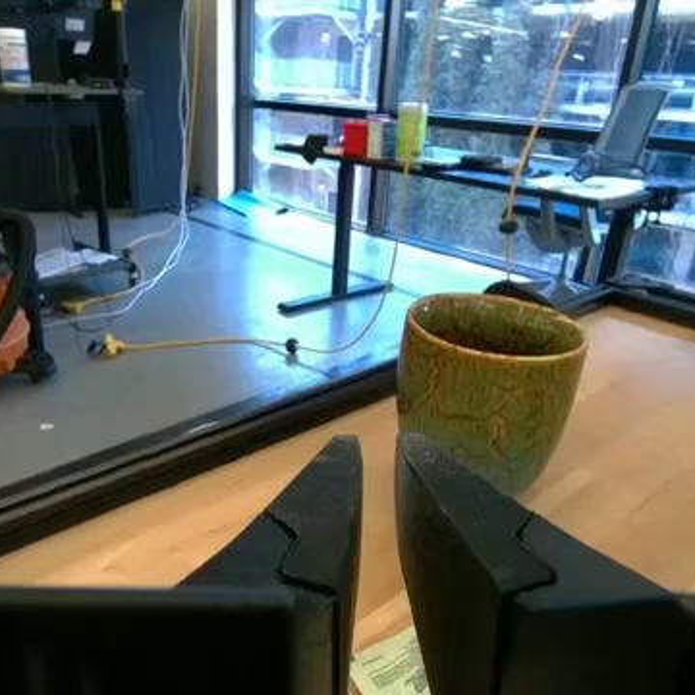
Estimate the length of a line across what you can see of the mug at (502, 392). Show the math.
Real size ≈ 9.6 cm
Edge pixels: (397, 364), (571, 412)
Size in pixels = √((571 - 397)² + (412 - 364)²) = 180 px
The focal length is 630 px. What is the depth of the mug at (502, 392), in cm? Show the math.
Depth = focal length × real size / size in pixels = 630 × 9.6 / 180 = 33.6 cm
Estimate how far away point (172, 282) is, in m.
3.670
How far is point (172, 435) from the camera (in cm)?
41.9
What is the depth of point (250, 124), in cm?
526.2
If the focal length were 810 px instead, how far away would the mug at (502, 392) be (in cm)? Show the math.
Depth = focal length × real size / size in pixels = 810 × 9.6 / 180 = 43.2 cm
